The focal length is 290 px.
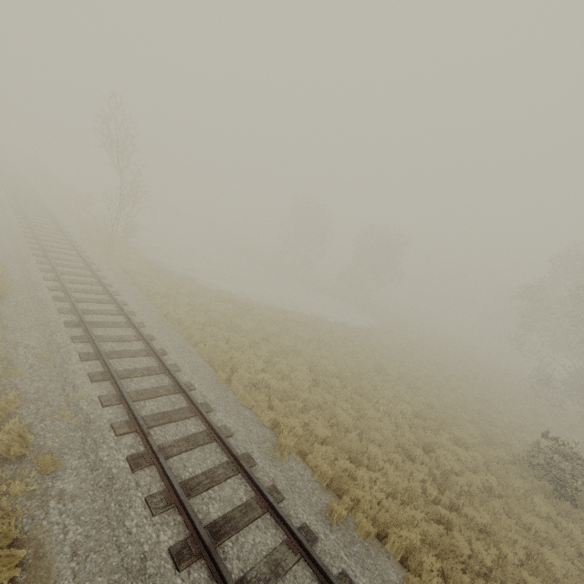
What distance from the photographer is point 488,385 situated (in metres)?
24.5

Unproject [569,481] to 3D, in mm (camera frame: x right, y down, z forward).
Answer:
(10720, 7305, 11266)

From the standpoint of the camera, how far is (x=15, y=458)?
5.38m

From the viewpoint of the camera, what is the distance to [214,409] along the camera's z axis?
27.3ft

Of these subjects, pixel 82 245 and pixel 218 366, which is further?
pixel 82 245

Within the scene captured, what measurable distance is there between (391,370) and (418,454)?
7901mm

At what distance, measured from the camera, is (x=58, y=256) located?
14469 millimetres

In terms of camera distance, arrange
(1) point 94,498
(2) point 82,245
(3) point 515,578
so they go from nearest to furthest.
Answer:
(1) point 94,498 → (3) point 515,578 → (2) point 82,245

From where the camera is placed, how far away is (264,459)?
7328 millimetres

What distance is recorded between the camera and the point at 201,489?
5.83 metres

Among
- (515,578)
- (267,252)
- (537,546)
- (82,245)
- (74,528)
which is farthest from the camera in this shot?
(267,252)

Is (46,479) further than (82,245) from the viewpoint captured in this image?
No

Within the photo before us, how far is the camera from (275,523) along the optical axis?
5.82 metres

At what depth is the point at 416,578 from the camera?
5.78 meters

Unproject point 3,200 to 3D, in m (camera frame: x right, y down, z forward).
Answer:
(-20.41, -6.48, 20.64)

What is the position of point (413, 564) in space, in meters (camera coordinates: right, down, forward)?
(2.67, 5.97, 6.40)

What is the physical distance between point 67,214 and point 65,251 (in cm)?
1177

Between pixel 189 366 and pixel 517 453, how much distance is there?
15949 millimetres

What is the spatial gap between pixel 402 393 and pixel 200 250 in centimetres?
2906

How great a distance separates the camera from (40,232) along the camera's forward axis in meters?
17.1

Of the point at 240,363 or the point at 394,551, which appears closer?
the point at 394,551
